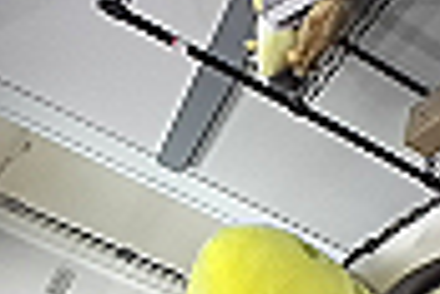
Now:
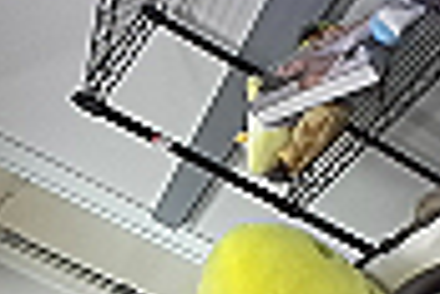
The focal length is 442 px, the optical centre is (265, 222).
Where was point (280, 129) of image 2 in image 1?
[287, 30]
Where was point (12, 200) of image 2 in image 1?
[12, 165]
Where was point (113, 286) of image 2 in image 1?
[114, 251]
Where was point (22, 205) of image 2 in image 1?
[22, 169]
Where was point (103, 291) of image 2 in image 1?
[104, 255]
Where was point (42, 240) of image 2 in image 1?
[40, 205]
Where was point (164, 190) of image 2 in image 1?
[169, 129]
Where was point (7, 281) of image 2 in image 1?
[8, 247]
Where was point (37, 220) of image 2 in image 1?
[37, 184]
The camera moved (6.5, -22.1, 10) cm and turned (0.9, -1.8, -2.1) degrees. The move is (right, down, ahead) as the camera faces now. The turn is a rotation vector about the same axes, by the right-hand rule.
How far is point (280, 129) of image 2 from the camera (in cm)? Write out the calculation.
Match in image 1: (287, 30)
Lens distortion: small
Without the rotation = (287, 30) rotated by (-0.9, 1.8, 2.1) degrees = (308, 39)
Shift in y = 39 - 129 = -90 px
Pixels from centre = 39 - 222 = -183 px
Depth = (focal length * move down - pixels from centre * move ahead) / shift = (442 * (-22.1) - (-183) * 10) / (-90) = (-9768.2 - (-1830)) / (-90) = -7938.2 / (-90) = 88.2 cm
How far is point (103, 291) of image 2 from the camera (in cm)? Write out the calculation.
Match in image 1: (104, 255)
Lens distortion: small
Without the rotation = (104, 255) rotated by (-0.9, 1.8, 2.1) degrees = (118, 256)
Shift in y = 256 - 291 = -35 px
Pixels from centre = 256 - 222 = 34 px
Depth = (focal length * move down - pixels from centre * move ahead) / shift = (442 * (-22.1) - 34 * 10) / (-35) = (-9768.2 - 340) / (-35) = -10108.2 / (-35) = 288.8 cm
